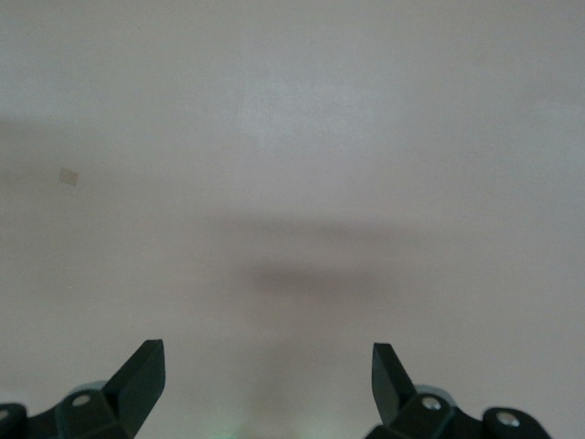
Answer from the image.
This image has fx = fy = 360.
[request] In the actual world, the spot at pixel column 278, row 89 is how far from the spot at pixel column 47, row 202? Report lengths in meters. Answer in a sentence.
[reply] Taking depth into account, the spot at pixel column 278, row 89 and the spot at pixel column 47, row 202 are 0.431 m apart.
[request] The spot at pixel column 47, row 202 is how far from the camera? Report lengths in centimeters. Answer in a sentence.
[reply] The distance from the camera to the spot at pixel column 47, row 202 is 59.1 cm.
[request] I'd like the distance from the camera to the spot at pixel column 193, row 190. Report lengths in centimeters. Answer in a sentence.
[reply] From the lens, the spot at pixel column 193, row 190 is about 57.9 cm away.
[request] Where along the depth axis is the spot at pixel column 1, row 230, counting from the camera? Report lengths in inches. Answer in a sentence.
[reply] In this image, the depth of the spot at pixel column 1, row 230 is roughly 23.7 in.
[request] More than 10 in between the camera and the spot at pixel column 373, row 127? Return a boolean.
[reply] True
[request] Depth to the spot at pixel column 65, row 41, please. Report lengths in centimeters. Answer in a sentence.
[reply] From the lens, the spot at pixel column 65, row 41 is about 54.1 cm away.
